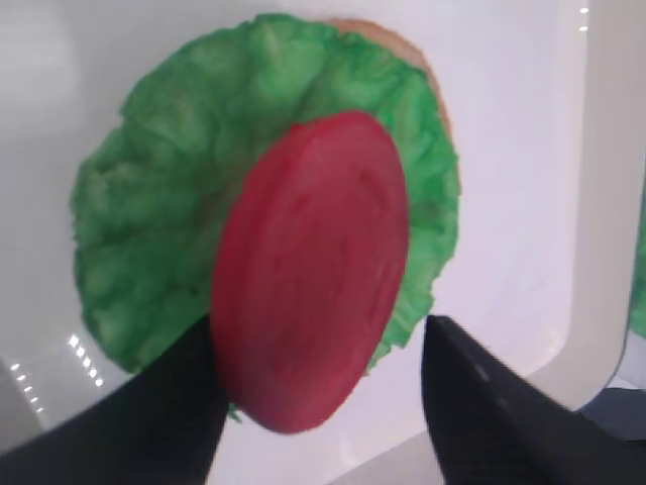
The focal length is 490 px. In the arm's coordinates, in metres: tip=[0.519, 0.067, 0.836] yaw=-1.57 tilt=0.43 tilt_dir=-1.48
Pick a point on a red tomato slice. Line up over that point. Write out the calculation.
Red tomato slice: pixel (314, 268)
Going straight down, the gripper lands at: (328, 333)
Gap right in the picture ≈ -0.005 m
Gap up in the picture ≈ 0.020 m
Picture right, in the arm's axes = (cos(yaw), sin(yaw)) = (cos(-1.57), sin(-1.57)) = (0.001, -1.000)
Picture up, in the arm's axes = (-sin(yaw), cos(yaw)) = (1.000, 0.001)
Move = gap right · picture right + gap up · picture up = -0.005 · (0.001, -1.000) + 0.020 · (1.000, 0.001) = (0.020, 0.005) m
Goal = tip + move = (0.519, 0.067) + (0.020, 0.005) = (0.539, 0.072) m
Length of the move = √(0.020² + 0.005²) = 0.021 m
Lined up already (within 0.02 m)? 0.021 ≥ 0.02, so no
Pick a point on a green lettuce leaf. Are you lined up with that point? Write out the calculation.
Green lettuce leaf: pixel (162, 202)
Going straight down, the gripper lands at: (328, 333)
Gap right in the picture ≈ -0.032 m
Gap up in the picture ≈ 0.030 m
Picture right, in the arm's axes = (cos(yaw), sin(yaw)) = (cos(-1.57), sin(-1.57)) = (0.001, -1.000)
Picture up, in the arm's axes = (-sin(yaw), cos(yaw)) = (1.000, 0.001)
Move = gap right · picture right + gap up · picture up = -0.032 · (0.001, -1.000) + 0.030 · (1.000, 0.001) = (0.030, 0.032) m
Goal = tip + move = (0.519, 0.067) + (0.030, 0.032) = (0.549, 0.099) m
Length of the move = √(0.030² + 0.032²) = 0.044 m
Lined up (within 0.02 m)? 0.044 ≥ 0.02, so no
